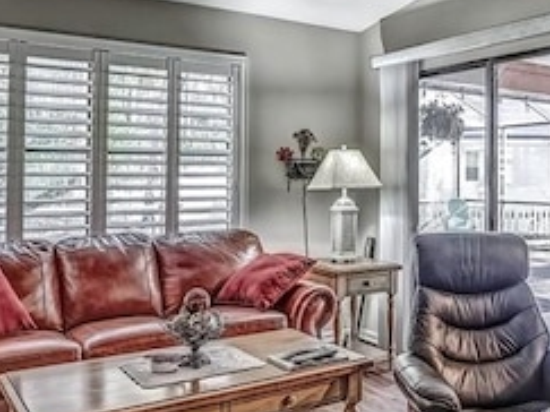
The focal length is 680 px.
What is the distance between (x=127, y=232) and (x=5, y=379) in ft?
6.28

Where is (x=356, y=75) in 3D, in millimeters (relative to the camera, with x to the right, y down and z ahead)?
(705, -1109, 5750)

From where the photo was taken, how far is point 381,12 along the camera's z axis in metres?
5.28

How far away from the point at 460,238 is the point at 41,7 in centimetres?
309

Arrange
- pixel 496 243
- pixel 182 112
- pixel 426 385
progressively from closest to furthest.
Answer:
pixel 426 385
pixel 496 243
pixel 182 112

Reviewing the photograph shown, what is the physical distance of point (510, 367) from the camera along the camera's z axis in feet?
9.84

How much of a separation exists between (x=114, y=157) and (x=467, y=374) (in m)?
2.89

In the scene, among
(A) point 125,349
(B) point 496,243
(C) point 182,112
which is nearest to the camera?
(B) point 496,243

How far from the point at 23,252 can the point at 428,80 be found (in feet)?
9.64

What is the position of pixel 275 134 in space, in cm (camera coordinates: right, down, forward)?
(3, -56, 545)

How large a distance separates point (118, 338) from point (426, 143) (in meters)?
2.56

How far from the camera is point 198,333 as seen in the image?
9.96 feet

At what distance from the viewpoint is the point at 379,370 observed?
15.8ft

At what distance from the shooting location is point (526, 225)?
14.7 ft

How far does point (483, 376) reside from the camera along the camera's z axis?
9.81ft

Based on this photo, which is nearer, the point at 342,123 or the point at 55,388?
the point at 55,388

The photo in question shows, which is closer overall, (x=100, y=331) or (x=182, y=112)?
(x=100, y=331)

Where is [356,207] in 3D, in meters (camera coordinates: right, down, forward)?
(0.65, 0.01, 5.30)

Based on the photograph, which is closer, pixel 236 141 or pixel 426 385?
pixel 426 385

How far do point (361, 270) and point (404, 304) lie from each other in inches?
28.1

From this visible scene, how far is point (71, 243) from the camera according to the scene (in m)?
4.59

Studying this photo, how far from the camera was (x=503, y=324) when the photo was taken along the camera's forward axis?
3.13 metres

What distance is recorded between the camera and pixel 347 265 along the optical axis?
4.82m
